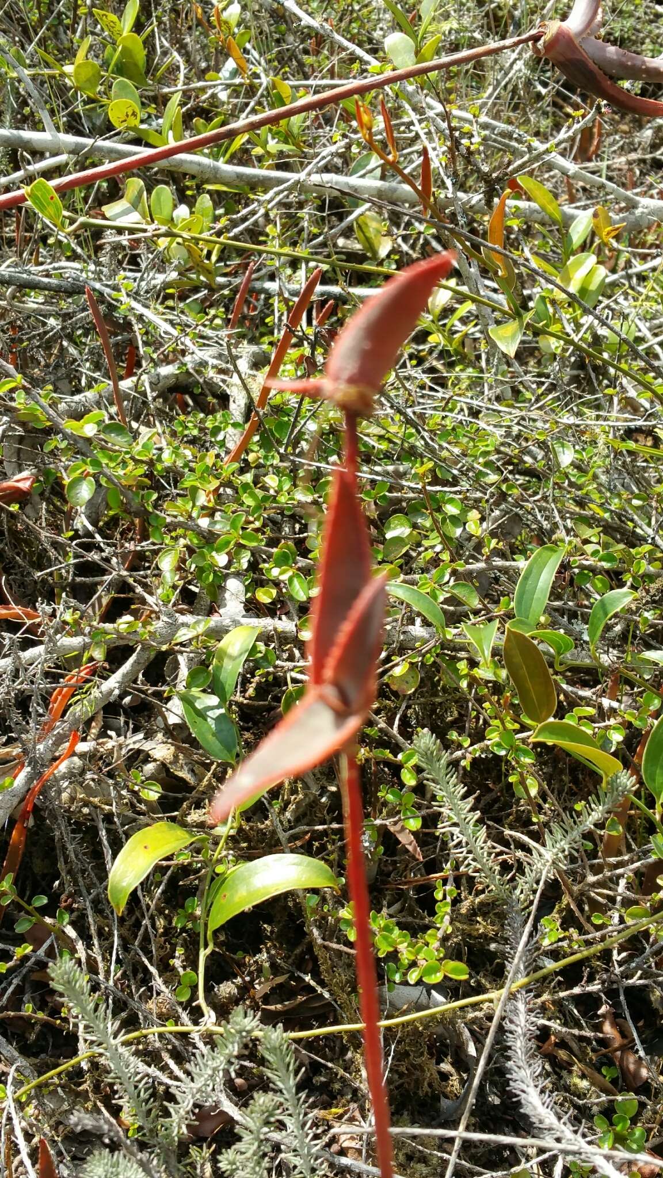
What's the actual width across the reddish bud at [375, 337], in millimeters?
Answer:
My estimate is 14 millimeters.
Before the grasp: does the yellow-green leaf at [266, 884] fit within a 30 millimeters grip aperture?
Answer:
Yes.
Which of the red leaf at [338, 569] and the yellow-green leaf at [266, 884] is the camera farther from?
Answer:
The yellow-green leaf sits farther back.
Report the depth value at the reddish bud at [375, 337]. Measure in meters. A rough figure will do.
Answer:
The depth is 0.29 meters.
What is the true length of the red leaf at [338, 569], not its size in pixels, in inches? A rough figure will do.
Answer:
It comes to about 2 inches.
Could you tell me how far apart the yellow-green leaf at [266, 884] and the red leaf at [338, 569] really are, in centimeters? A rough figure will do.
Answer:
roughly 32 centimeters
